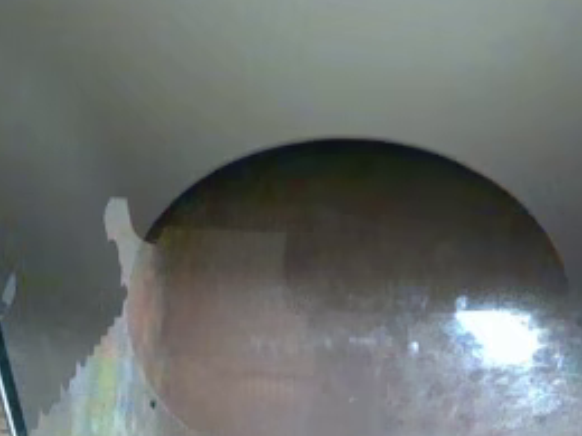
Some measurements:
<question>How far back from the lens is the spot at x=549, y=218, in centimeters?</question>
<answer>~6.8 cm</answer>
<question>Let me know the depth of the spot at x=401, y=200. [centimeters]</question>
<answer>~6.9 cm</answer>
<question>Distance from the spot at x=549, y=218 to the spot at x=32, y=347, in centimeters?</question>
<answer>~5.7 cm</answer>
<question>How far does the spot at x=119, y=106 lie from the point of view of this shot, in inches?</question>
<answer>~2.6 in</answer>
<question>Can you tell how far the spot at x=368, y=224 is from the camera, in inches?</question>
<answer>~2.8 in</answer>
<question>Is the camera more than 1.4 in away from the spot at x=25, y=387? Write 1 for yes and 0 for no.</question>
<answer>1</answer>
